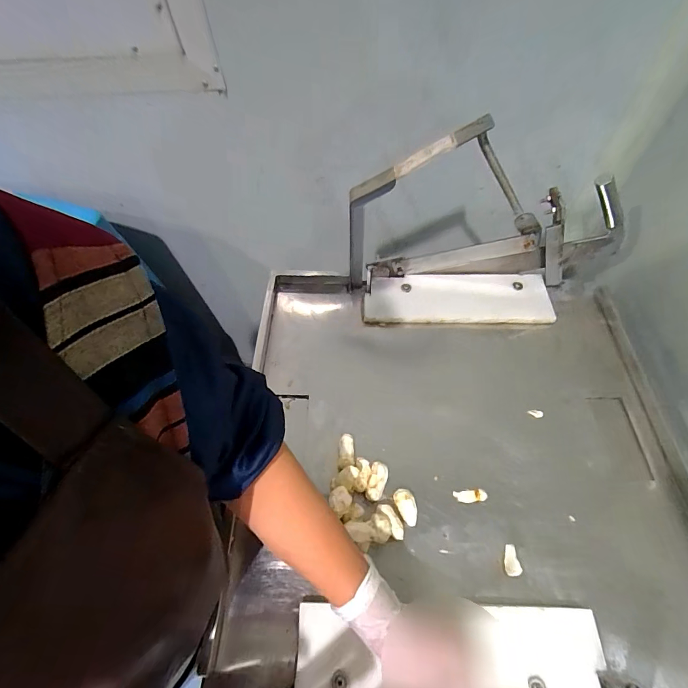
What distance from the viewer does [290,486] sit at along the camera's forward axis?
0.330 m

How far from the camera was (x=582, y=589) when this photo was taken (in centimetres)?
42.4

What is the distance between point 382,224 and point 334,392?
411 mm

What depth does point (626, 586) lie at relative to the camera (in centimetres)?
42.6

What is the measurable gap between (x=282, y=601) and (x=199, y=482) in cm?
27.6

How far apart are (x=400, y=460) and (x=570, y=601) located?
236 mm

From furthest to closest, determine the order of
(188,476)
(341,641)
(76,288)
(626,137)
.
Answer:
(626,137) > (341,641) > (188,476) > (76,288)

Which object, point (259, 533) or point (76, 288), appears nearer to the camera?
point (76, 288)

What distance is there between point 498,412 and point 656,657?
29.5cm

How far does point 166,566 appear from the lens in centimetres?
23.4

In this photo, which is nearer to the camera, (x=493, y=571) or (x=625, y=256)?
(x=493, y=571)

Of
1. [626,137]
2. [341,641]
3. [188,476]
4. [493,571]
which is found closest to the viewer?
[188,476]

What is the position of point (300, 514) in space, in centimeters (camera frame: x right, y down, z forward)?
(-3.9, 15.1, 33.1)

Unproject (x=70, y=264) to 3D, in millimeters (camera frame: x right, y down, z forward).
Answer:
(-133, -39, 182)

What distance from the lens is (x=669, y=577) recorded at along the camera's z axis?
428 mm

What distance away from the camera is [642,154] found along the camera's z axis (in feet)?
2.073

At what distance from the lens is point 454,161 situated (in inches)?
25.93

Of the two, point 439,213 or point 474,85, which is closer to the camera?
point 474,85

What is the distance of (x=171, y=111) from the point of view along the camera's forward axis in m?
0.651

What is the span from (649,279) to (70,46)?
1.063 m

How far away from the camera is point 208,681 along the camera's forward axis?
0.395m

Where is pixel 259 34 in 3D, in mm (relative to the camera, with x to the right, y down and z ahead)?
(-113, -413, 499)

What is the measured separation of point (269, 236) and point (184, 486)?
2.469 feet
